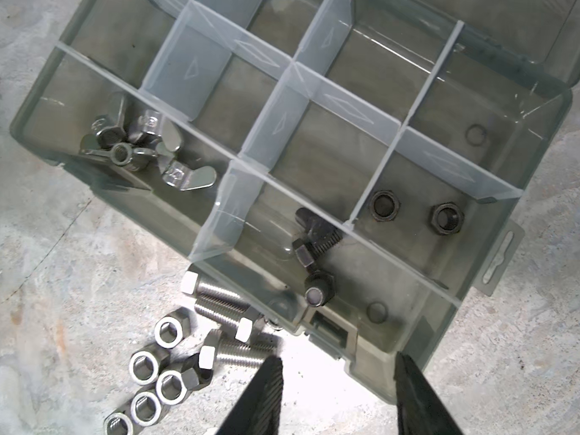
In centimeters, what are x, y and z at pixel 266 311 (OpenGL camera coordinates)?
(-1.2, -5.1, -17.3)

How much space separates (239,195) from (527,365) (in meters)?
0.23

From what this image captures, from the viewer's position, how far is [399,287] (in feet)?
0.65

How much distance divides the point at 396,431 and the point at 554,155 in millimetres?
218

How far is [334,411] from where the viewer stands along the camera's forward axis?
21.0 centimetres

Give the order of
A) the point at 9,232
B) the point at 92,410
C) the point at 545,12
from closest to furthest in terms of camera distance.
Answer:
the point at 545,12 → the point at 92,410 → the point at 9,232

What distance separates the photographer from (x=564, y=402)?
6.81 inches

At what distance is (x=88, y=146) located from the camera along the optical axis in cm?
24.3

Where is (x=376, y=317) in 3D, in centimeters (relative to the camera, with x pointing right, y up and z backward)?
(6.3, -6.8, -20.3)

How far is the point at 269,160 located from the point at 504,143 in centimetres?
16.9

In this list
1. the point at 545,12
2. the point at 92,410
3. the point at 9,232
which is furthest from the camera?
the point at 9,232

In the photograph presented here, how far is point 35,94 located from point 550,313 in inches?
14.71

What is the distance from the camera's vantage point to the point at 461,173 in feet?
0.53

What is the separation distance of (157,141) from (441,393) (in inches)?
10.65

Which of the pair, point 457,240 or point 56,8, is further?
point 56,8

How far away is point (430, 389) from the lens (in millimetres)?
73

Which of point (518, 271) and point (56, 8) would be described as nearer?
point (518, 271)

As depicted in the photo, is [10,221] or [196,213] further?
[10,221]

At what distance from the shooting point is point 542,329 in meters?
0.18

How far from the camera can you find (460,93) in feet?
0.62

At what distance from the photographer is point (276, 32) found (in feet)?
0.74

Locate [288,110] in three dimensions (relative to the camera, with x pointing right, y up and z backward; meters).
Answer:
(0.000, 0.067, -0.191)

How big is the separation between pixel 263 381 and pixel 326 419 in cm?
16.4
